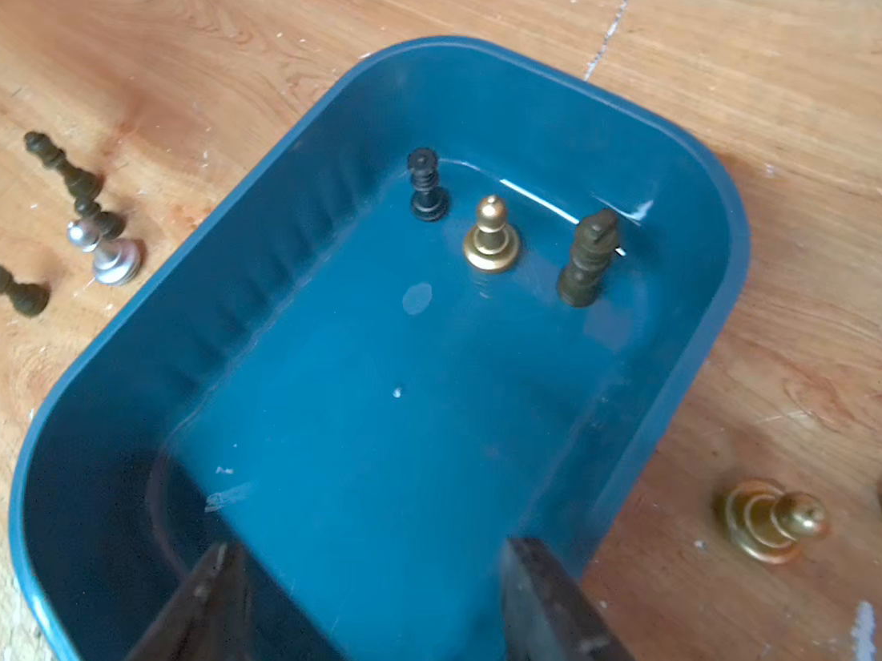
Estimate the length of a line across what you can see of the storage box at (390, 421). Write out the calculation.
Actual size ≈ 17.0 cm
Endpoints: (151, 278), (598, 546)
Size in pixels = √((598 − 151)² + (546 − 278)²) = 521 px
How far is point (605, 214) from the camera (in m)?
0.198
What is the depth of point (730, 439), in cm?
20.4
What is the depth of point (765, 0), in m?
0.293
